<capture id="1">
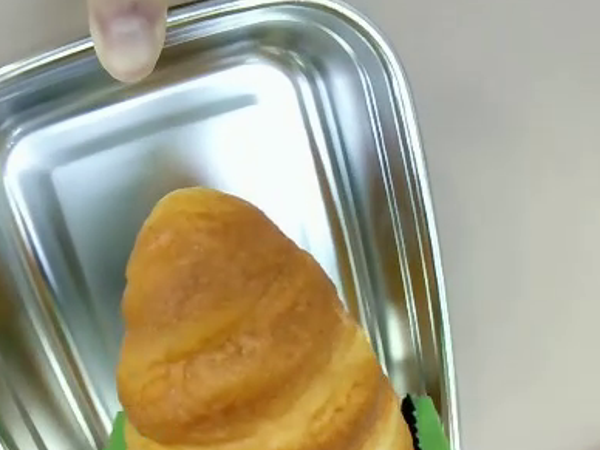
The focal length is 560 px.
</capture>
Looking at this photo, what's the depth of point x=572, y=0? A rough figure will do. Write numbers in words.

nineteen centimetres

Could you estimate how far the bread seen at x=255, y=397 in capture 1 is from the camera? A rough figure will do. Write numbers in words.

ten centimetres

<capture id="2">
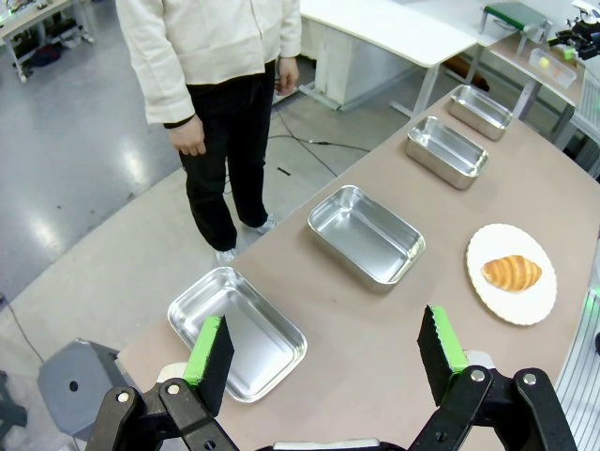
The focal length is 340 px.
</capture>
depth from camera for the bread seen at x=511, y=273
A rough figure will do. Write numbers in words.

fifty-four centimetres

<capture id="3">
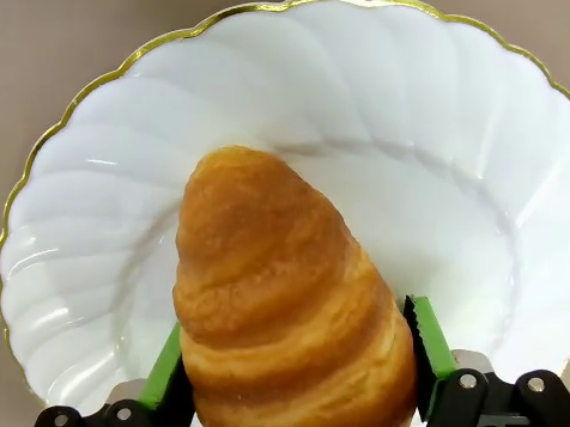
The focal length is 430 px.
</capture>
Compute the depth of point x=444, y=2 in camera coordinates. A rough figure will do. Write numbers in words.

ten centimetres

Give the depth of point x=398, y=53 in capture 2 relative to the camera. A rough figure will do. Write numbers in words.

one hundred nine centimetres

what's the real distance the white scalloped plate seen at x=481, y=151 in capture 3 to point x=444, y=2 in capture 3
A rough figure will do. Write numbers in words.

four centimetres

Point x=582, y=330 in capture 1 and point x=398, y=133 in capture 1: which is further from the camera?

point x=582, y=330 in capture 1

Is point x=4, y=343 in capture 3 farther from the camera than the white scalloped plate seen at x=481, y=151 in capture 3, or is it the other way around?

point x=4, y=343 in capture 3

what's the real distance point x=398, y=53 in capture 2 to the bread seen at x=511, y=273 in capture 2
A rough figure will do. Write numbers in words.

ninety-one centimetres

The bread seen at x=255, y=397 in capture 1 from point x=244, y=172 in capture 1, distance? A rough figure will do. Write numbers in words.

nine centimetres

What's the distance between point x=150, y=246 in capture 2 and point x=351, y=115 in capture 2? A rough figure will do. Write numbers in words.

one hundred fifty-five centimetres

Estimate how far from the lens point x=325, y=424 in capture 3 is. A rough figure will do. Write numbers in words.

ten centimetres

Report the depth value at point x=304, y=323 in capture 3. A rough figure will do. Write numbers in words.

ten centimetres

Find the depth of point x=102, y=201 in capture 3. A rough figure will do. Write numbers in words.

eleven centimetres

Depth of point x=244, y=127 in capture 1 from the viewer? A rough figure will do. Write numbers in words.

seventeen centimetres

